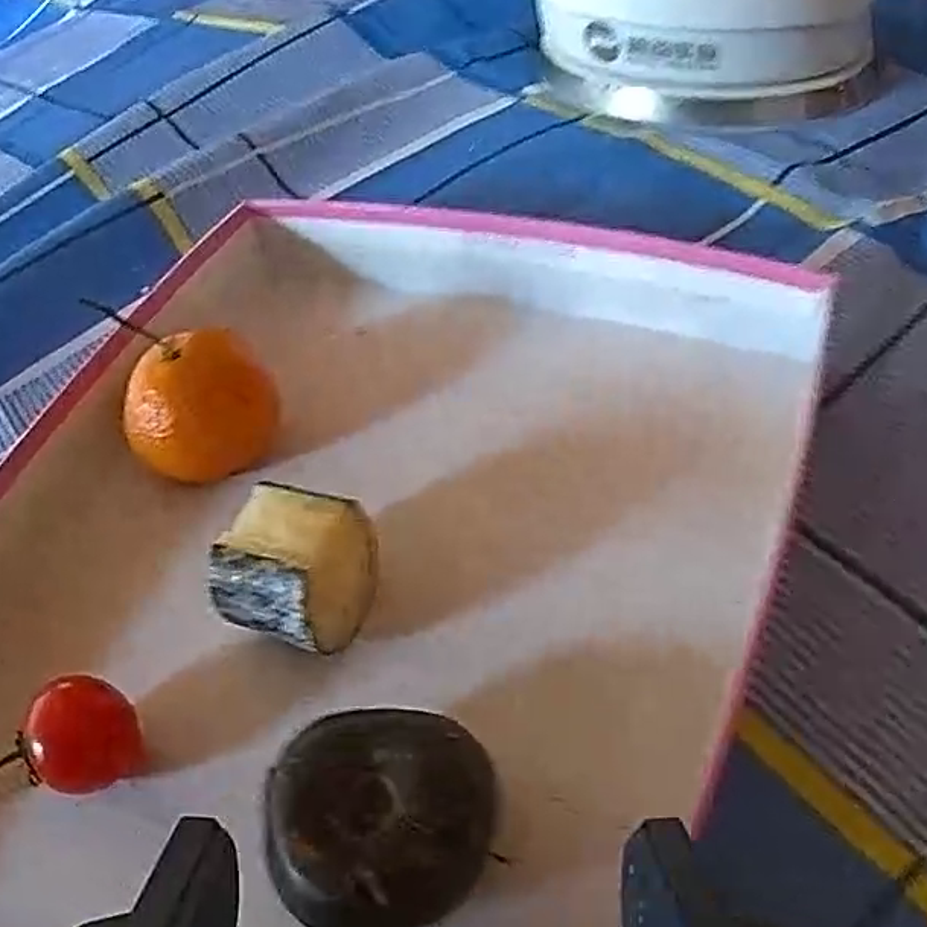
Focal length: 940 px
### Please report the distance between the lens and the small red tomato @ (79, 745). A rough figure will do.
7 in

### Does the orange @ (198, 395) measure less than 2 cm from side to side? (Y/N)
N

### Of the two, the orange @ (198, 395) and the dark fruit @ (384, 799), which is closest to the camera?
the dark fruit

